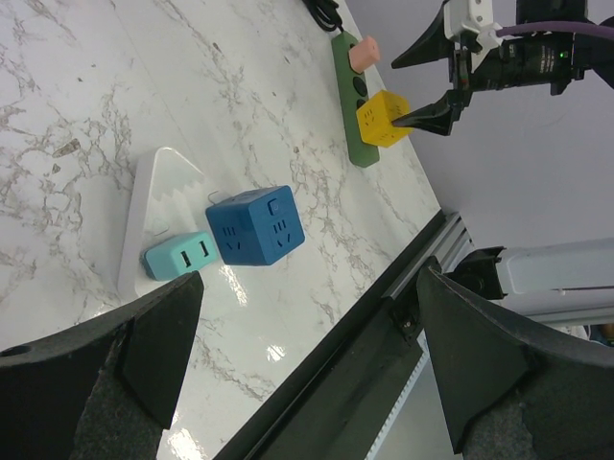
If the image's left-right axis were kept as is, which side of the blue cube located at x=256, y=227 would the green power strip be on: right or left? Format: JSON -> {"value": "right"}
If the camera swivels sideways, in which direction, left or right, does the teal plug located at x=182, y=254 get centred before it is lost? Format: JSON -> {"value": "left"}
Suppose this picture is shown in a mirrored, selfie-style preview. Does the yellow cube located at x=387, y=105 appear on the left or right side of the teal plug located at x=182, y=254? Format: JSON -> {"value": "left"}
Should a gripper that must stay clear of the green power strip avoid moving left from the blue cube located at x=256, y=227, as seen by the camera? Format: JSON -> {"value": "no"}
